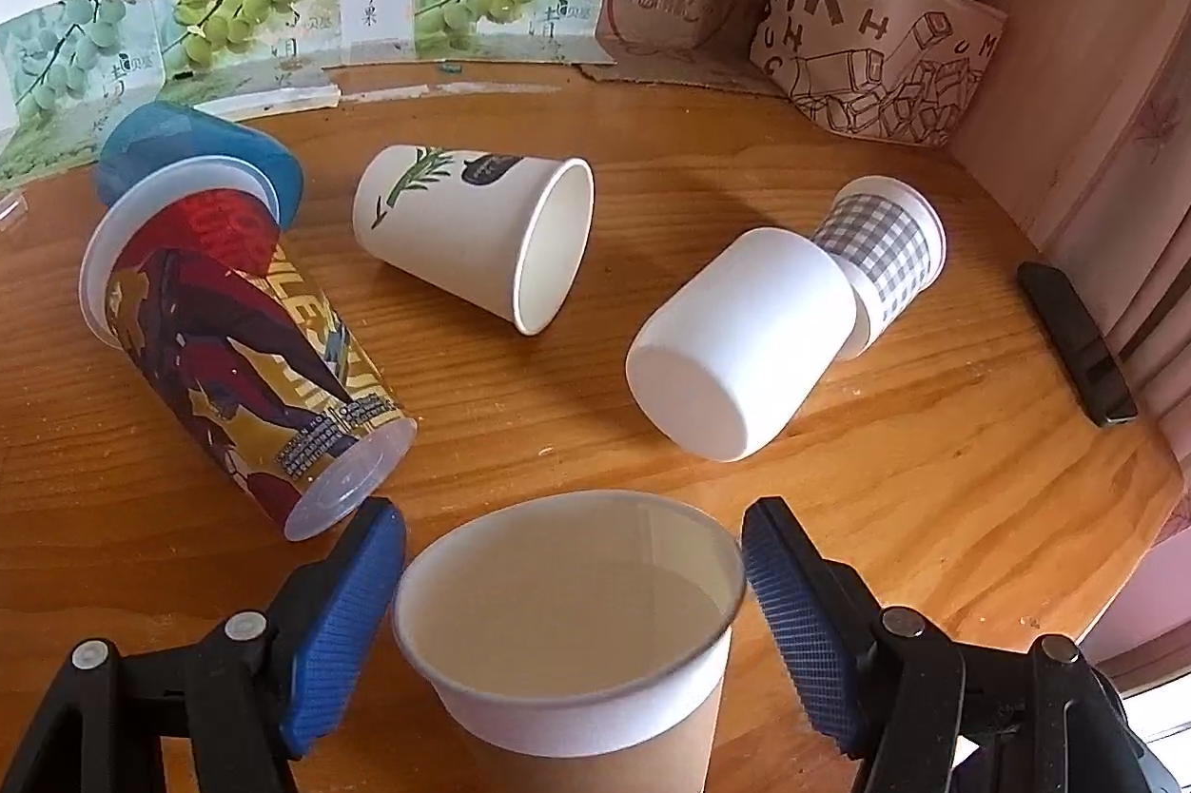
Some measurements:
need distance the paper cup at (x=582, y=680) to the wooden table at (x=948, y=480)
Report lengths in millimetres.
240 mm
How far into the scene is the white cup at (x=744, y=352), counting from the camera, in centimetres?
19.1 cm
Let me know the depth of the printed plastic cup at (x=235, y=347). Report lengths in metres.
0.143 m
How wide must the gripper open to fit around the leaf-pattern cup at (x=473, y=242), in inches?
2.2 in
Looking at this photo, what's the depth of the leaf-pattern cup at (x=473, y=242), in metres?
0.203 m
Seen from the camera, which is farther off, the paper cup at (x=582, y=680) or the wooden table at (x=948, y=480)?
The wooden table
